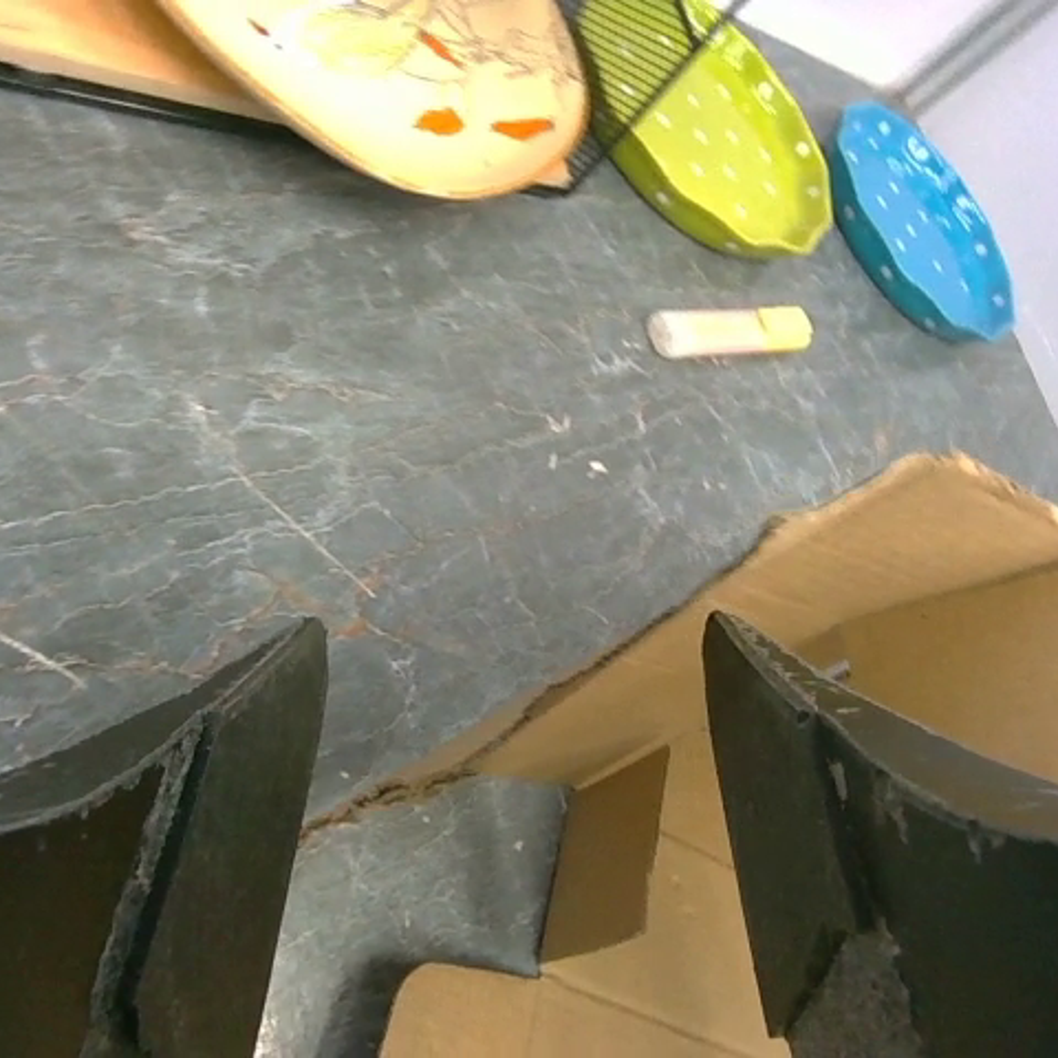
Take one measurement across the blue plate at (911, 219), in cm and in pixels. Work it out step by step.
Actual size ≈ 18.5 cm
Edges: (840, 127), (996, 335)
Apparent size = sqrt((996 - 840)^2 + (335 - 127)^2) = 260 px
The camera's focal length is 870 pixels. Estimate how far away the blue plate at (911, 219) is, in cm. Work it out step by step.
Depth = focal length * actual size / apparent size = 870 * 18.5 / 260 = 61.9 cm
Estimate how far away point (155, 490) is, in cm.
25.0
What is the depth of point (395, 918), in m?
0.244
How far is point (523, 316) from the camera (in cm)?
36.6
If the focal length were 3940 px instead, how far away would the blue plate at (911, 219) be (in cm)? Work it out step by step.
Depth = focal length * actual size / apparent size = 3940 * 18.5 / 260 = 280.3 cm
